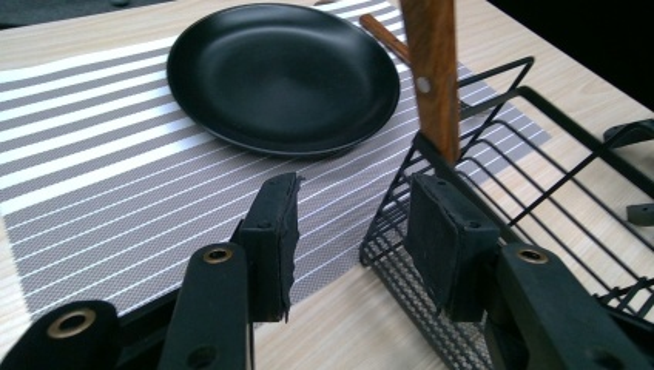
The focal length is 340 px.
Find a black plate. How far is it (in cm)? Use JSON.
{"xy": [284, 74], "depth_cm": 33.0}
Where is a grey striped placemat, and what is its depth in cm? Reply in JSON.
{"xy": [93, 154], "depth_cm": 25.8}
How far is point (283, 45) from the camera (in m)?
0.35
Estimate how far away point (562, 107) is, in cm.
38.1
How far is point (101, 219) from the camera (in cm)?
23.0
